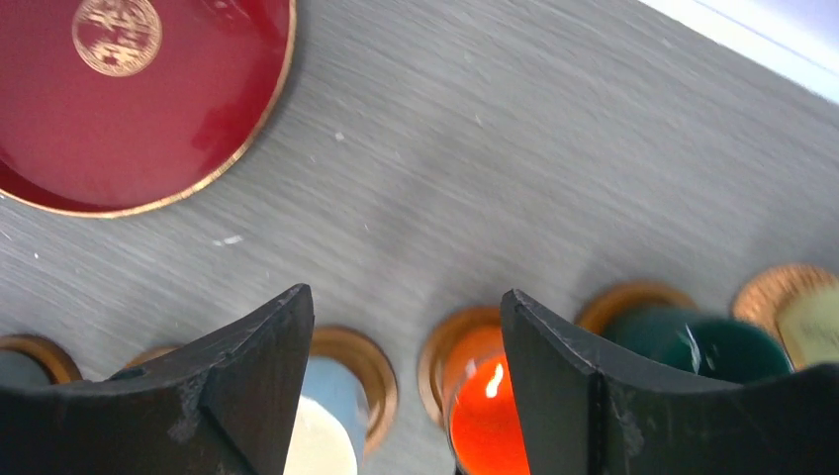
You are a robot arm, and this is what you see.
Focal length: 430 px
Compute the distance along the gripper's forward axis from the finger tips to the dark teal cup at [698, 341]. 4.1 centimeters
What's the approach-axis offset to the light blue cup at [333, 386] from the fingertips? 2.0 centimeters
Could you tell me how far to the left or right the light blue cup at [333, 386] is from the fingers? 4.7 centimeters to the left
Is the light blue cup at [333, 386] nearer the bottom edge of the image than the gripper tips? yes
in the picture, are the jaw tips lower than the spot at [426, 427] no
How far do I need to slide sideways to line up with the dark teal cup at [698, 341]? 18.2 centimeters to the right
